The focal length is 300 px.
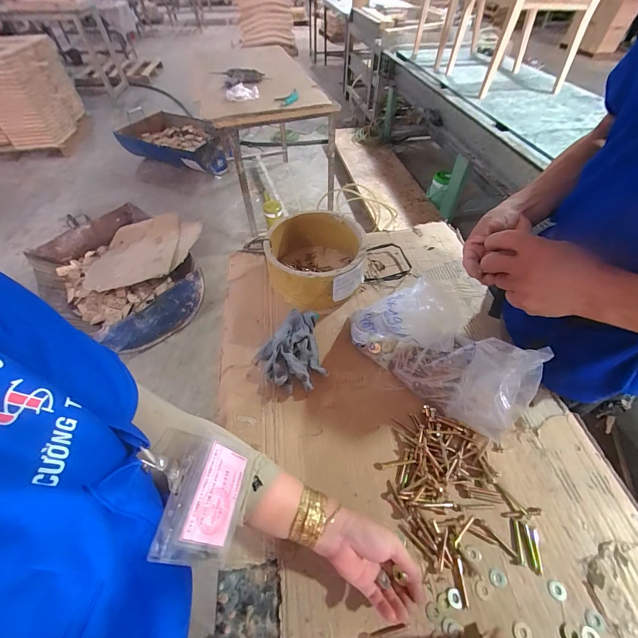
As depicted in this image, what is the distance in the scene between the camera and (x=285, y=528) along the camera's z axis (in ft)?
1.036

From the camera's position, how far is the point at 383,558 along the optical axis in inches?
12.80

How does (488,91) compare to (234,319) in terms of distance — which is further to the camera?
(488,91)

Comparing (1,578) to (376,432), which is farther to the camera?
(376,432)

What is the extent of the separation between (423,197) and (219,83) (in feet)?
5.431

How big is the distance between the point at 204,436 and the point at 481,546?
397mm

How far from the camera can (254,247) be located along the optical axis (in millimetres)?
784

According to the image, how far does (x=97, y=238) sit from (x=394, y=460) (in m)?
2.296

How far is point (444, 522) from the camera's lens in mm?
413

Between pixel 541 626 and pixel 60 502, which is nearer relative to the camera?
pixel 60 502

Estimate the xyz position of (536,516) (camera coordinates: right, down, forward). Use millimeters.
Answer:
(306, 277, 417)

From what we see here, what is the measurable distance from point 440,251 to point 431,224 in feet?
0.422

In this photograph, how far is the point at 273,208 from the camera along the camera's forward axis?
192.5 cm

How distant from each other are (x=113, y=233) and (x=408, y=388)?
2.172m

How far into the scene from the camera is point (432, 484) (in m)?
0.433

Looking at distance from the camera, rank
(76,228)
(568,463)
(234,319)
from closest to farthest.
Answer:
(568,463) → (234,319) → (76,228)

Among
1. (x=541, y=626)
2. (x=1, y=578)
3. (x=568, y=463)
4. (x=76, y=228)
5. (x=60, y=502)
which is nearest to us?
(x=1, y=578)

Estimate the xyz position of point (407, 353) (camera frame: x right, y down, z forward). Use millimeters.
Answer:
(167, 65, 560)

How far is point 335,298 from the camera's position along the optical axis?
0.639 meters

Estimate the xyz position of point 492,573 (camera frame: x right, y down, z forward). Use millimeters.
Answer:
(226, 330, 385)

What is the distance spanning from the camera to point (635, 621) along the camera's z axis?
35.7 cm

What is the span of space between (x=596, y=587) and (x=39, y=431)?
614mm

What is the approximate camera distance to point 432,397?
51.5 centimetres
